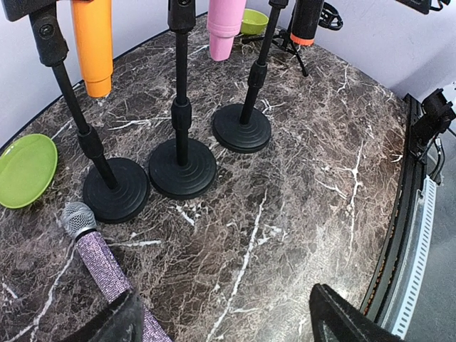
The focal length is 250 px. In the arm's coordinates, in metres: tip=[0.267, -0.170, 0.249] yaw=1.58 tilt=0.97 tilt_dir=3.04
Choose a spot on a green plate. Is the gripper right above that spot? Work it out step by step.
Green plate: pixel (29, 159)
Spot straight below the gripper: (200, 303)
Offset right in the picture ≈ -0.326 m
Offset up in the picture ≈ 0.203 m
Picture right, in the arm's axes = (cos(yaw), sin(yaw)) = (cos(1.58), sin(1.58)) = (-0.009, 1.000)
Picture up, in the arm's axes = (-sin(yaw), cos(yaw)) = (-1.000, -0.009)
Move = offset right × picture right + offset up × picture up = -0.326 × (-0.009, 1.000) + 0.203 × (-1.000, -0.009) = (-0.200, -0.328) m
New position = tip + move = (0.267, -0.170) + (-0.200, -0.328) = (0.067, -0.498) m
Distance to move = √((-0.200)² + (-0.328)²) = 0.384 m
Lined up (within 0.02 m)? 0.384 ≥ 0.02, so no
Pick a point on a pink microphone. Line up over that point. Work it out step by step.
Pink microphone: pixel (225, 14)
Spot straight below the gripper: (200, 303)
Offset right in the picture ≈ 0.000 m
Offset up in the picture ≈ 0.210 m
Picture right, in the arm's axes = (cos(yaw), sin(yaw)) = (cos(1.58), sin(1.58)) = (-0.009, 1.000)
Picture up, in the arm's axes = (-sin(yaw), cos(yaw)) = (-1.000, -0.009)
Move = offset right × picture right + offset up × picture up = 0.000 × (-0.009, 1.000) + 0.210 × (-1.000, -0.009) = (-0.210, -0.002) m
New position = tip + move = (0.267, -0.170) + (-0.210, -0.002) = (0.057, -0.172) m
Distance to move = √((-0.210)² + (-0.002)²) = 0.210 m
Already lined up (within 0.02 m)? 0.210 ≥ 0.02, so no
